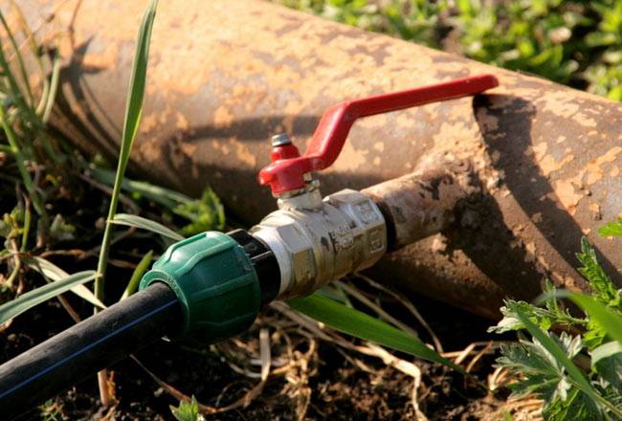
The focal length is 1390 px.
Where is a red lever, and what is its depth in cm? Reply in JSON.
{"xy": [344, 121], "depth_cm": 67.4}
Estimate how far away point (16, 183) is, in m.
0.826
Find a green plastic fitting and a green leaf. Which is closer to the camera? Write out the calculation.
Green plastic fitting: pixel (210, 286), depth ≈ 58.0 cm
Green leaf: pixel (366, 326), depth ≈ 65.9 cm
Comparison: 58.0 < 65.9
Answer: green plastic fitting
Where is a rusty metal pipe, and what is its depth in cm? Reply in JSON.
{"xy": [422, 201], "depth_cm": 67.2}
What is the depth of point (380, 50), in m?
0.765
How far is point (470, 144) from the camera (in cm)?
68.9
